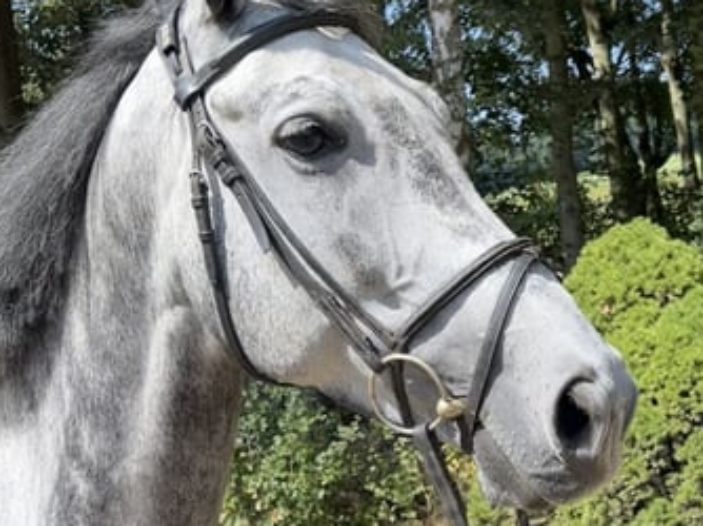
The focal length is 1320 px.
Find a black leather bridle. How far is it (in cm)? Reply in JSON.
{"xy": [310, 270], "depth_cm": 141.0}
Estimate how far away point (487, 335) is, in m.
1.354
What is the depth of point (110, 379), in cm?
149.2
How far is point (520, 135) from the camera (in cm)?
249.4
